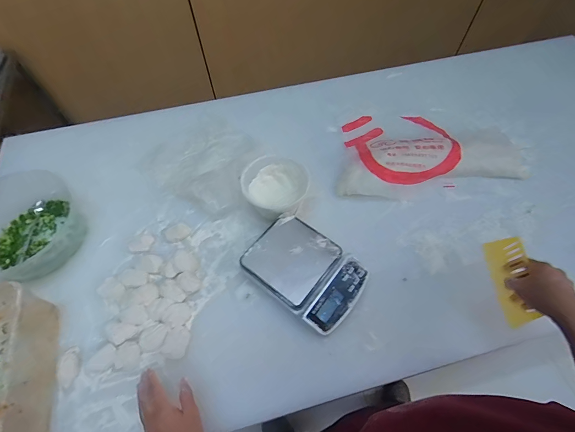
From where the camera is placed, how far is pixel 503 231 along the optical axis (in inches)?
26.86

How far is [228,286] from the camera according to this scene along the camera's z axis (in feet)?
1.990

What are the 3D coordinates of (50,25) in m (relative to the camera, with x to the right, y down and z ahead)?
(-0.842, -0.676, 1.091)

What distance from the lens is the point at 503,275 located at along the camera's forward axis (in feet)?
1.821

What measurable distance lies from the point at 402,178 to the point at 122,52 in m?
1.190

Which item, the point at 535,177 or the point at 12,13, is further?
the point at 12,13

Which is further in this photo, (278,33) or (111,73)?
(111,73)

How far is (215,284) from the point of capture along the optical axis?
0.610 metres

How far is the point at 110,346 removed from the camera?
21.50 inches

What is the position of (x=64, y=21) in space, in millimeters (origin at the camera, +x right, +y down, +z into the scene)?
(-798, -694, 1095)

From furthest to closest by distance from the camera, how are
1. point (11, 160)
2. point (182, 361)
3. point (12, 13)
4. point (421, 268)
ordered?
point (12, 13), point (11, 160), point (421, 268), point (182, 361)

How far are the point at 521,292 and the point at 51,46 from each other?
5.232 ft

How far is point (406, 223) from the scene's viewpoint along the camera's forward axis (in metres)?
0.673

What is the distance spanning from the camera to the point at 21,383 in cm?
44.9

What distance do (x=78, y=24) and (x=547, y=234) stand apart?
1.592 m

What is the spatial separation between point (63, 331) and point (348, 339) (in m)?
0.526

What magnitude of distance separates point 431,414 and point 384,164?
52.0 cm

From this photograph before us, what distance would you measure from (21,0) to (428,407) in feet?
5.048

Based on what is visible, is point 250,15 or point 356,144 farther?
point 250,15

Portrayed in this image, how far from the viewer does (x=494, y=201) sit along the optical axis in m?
0.709

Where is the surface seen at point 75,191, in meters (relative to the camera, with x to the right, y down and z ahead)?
(-0.495, -0.057, 0.718)

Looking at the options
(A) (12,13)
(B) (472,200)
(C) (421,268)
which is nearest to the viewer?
(C) (421,268)

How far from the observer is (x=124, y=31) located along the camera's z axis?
115.5 cm
